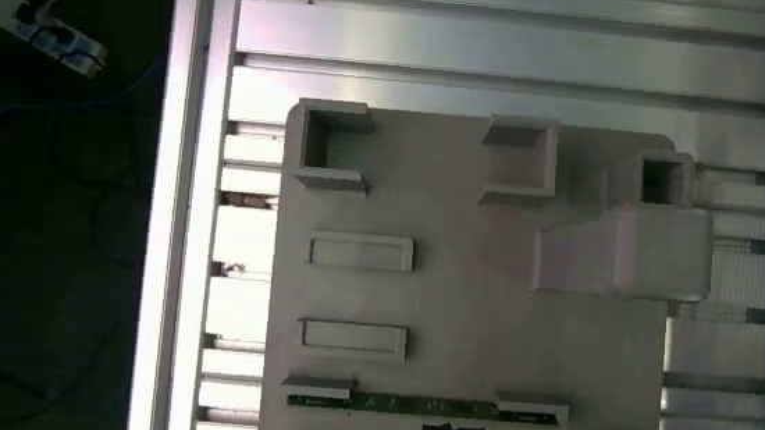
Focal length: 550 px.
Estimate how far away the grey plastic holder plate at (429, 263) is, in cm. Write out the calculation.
True span ~ 21.7 cm
Opposite edges: (272, 291), (665, 323)
Span in the image = sqrt((665 - 272)**2 + (323 - 291)**2) = 394 px
Depth = focal length * true span / span in the image = 550 * 21.7 / 394 = 30.3 cm
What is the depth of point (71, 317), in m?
1.111
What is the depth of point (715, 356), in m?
0.309
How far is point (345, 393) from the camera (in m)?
0.273
